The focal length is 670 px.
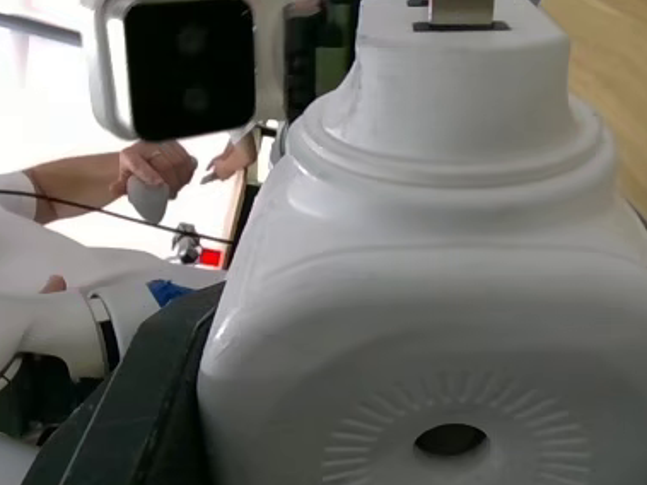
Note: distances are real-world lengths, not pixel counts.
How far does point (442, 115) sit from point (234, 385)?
0.110 ft

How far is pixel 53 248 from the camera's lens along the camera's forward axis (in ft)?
2.71

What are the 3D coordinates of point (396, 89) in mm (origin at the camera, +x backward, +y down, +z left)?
(-65, -15, -7)

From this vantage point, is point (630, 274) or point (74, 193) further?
point (74, 193)

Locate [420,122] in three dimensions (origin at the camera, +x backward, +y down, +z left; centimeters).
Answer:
(-6.5, -1.2, -1.0)

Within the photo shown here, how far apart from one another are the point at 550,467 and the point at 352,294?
32mm

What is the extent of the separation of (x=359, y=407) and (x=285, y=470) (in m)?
0.01

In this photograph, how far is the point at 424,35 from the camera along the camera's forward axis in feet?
0.22

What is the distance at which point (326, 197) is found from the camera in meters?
0.07

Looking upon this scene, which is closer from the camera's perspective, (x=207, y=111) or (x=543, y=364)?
(x=543, y=364)

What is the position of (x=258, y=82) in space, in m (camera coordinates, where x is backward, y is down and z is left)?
(-0.205, -0.049, 0.019)

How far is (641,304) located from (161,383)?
49 millimetres

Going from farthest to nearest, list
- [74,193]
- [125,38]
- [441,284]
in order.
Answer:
[74,193] → [125,38] → [441,284]

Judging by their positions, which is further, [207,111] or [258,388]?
[207,111]

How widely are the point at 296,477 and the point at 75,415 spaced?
0.02m

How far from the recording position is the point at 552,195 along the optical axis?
0.212 ft

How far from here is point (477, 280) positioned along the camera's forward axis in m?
0.06

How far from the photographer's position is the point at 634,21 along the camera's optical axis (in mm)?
460

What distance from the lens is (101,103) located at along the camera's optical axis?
20.5 cm

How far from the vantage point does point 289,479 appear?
7.4 centimetres

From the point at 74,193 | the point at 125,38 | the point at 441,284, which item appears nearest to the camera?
the point at 441,284

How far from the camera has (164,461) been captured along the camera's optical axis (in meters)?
0.06
